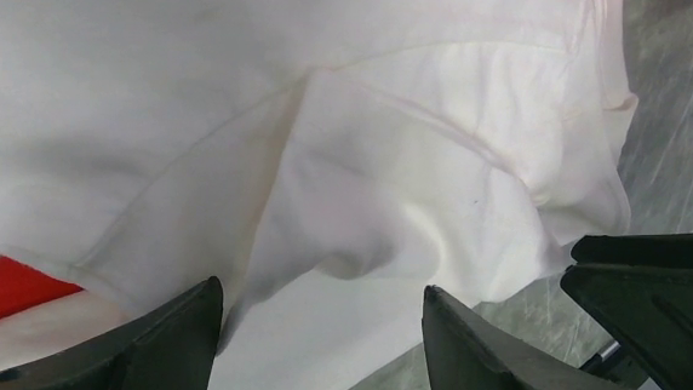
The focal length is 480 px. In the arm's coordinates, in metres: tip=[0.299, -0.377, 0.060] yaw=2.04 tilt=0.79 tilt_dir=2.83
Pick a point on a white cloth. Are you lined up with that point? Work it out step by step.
White cloth: pixel (330, 128)
Spot straight below the gripper: (280, 266)
Offset right in the picture: about 0.024 m
Offset up in the picture: about 0.046 m
Picture right, in the arm's axes = (cos(yaw), sin(yaw)) = (cos(2.04), sin(2.04)) = (-0.452, 0.892)
Picture up, in the arm's axes = (-sin(yaw), cos(yaw)) = (-0.892, -0.452)
Move = offset right * picture right + offset up * picture up = 0.024 * (-0.452, 0.892) + 0.046 * (-0.892, -0.452) = (-0.052, 0.001) m
Target = tip + move = (0.299, -0.377) + (-0.052, 0.001) = (0.247, -0.376) m
Distance to move = sqrt((-0.052)^2 + 0.001^2) = 0.052 m
Lined up (within 0.02 m)? 0.052 >= 0.02, so no
